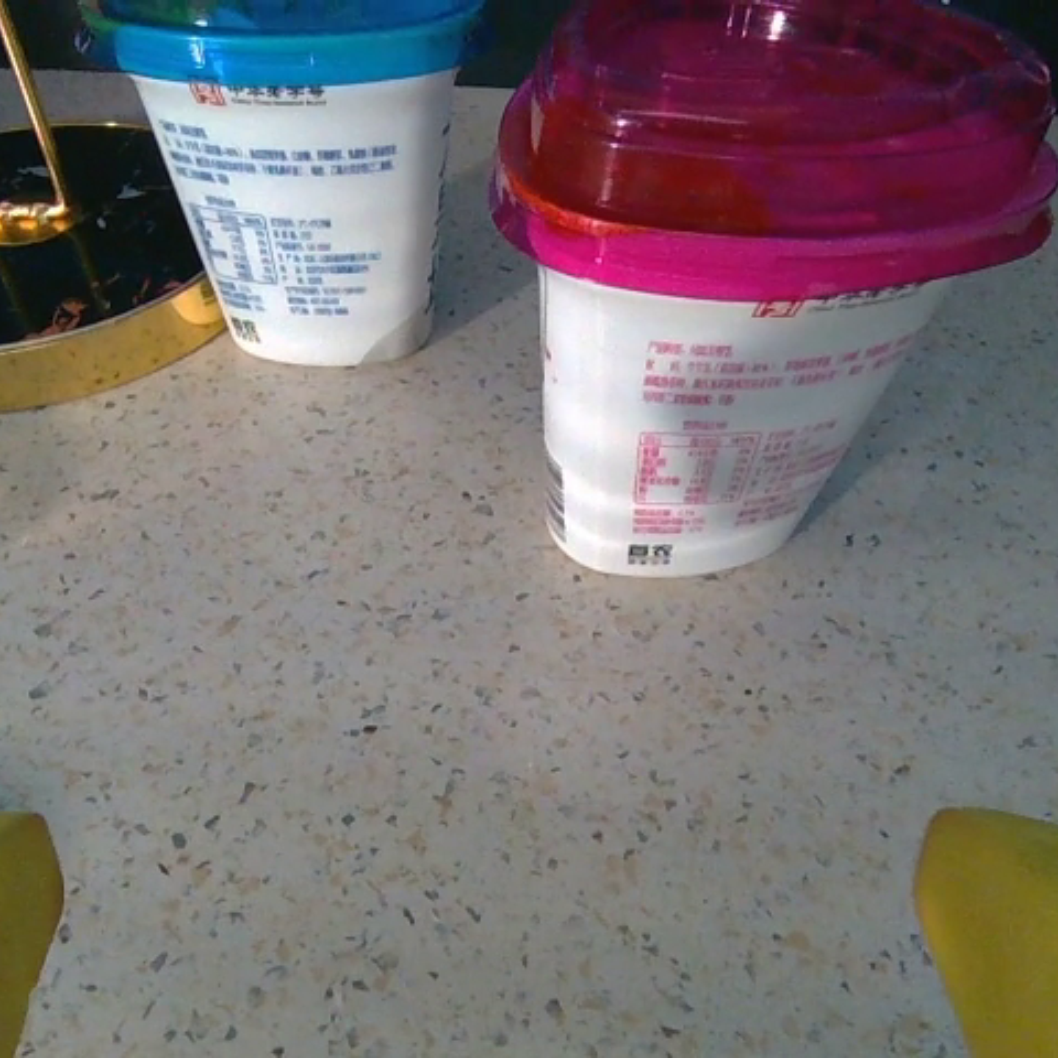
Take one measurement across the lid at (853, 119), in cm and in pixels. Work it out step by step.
True span ≈ 8.3 cm
Endpoints: (530, 119), (1050, 119)
Apparent span = 1050 - 530 = 520 px
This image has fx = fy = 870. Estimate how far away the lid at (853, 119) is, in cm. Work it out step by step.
Distance from the camera = focal length · true span / apparent span = 870 · 8.3 / 520 = 13.9 cm
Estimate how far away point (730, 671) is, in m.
0.195
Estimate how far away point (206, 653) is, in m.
0.197
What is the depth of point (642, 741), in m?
0.183
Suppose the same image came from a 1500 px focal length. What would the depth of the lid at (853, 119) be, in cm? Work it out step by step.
Distance from the camera = focal length · true span / apparent span = 1500 · 8.3 / 520 = 23.9 cm
